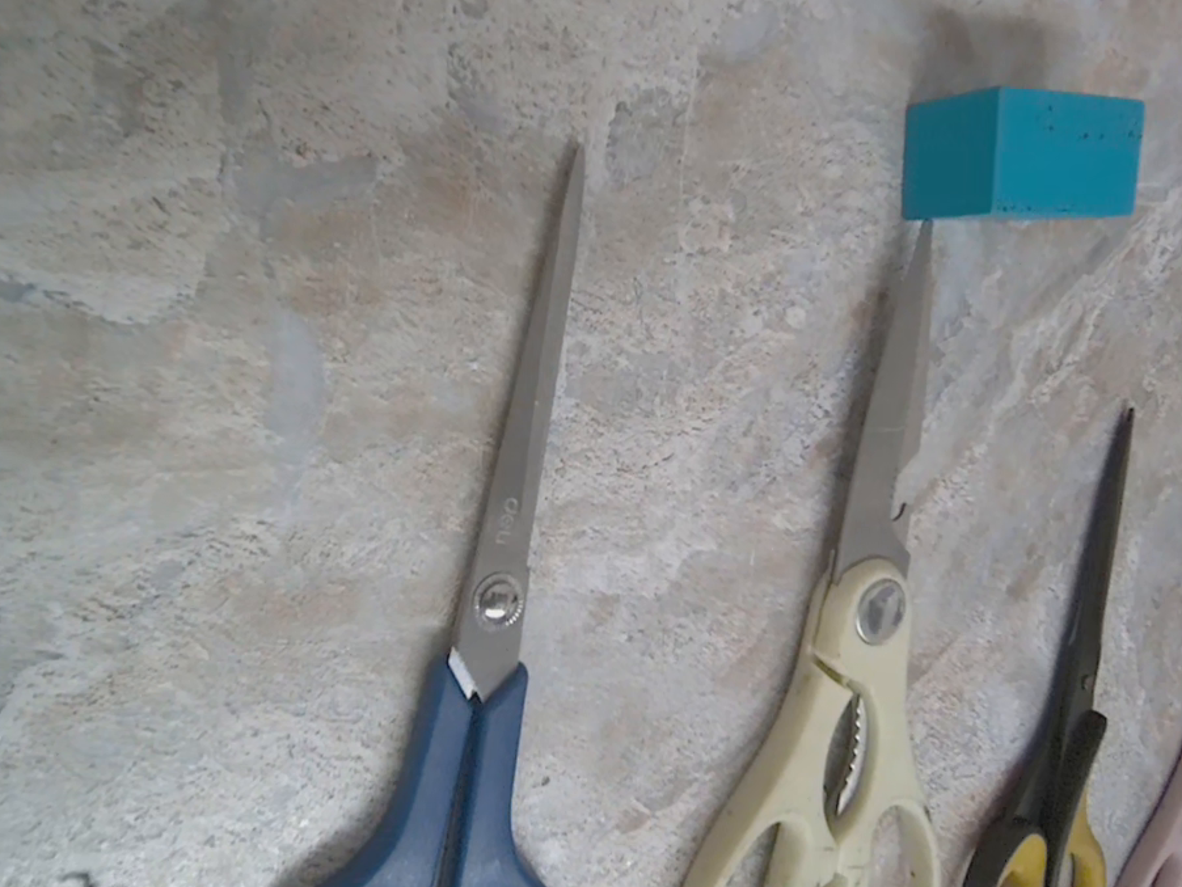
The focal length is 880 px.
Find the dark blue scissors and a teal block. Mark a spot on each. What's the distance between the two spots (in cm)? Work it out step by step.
Dark blue scissors: at (439, 870), depth ~ 17.5 cm
Teal block: at (1007, 150), depth ~ 18.5 cm
Gap in the image plane ~ 18.0 cm
Depth gap = 18.5 - 17.5 = 1.0 cm
Straight-line distance = sqrt(gap in the image plane**2 + depth gap**2) = sqrt(18.0**2 + 1.0**2) = 18.0 cm
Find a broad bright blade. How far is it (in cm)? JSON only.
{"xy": [893, 417], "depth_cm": 20.5}
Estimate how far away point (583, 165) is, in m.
0.168
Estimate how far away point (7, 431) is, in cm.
13.5
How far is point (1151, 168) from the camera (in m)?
0.245
